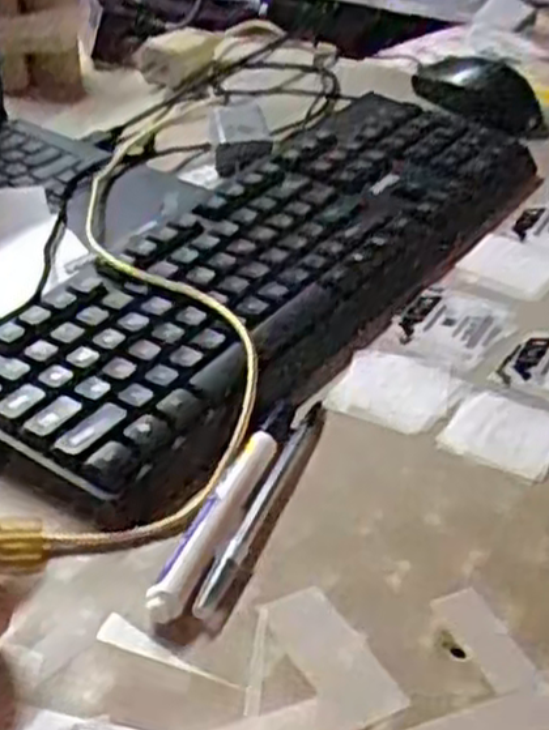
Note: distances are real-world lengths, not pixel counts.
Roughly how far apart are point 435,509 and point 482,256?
0.231 meters

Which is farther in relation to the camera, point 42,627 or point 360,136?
point 360,136

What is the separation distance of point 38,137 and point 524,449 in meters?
0.445

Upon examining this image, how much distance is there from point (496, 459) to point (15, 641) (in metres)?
0.239

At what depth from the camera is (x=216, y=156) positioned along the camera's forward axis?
72.5 centimetres

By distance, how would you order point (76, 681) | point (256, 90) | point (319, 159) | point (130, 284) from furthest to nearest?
1. point (256, 90)
2. point (319, 159)
3. point (130, 284)
4. point (76, 681)

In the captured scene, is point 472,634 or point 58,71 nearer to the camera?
point 472,634

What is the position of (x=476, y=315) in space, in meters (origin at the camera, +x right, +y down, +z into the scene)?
(0.114, -0.027, 0.576)

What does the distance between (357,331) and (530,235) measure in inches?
6.60

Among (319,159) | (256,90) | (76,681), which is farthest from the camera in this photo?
(256,90)

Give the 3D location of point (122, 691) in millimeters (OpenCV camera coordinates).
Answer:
(-56, 120, 353)

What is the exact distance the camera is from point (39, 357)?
1.587 feet

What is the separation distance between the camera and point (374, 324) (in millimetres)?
564

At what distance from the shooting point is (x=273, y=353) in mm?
522

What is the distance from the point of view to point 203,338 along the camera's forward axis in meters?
0.501

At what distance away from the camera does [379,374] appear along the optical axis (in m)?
0.527

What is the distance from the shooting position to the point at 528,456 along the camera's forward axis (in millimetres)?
477

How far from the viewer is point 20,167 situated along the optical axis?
69.7cm

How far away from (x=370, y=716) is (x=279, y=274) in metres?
0.275

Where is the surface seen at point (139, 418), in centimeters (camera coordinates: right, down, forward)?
(-6.2, 2.5, 45.0)

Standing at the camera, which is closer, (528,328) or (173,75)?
(528,328)

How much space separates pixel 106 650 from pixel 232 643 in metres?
0.049

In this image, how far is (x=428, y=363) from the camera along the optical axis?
0.540 m
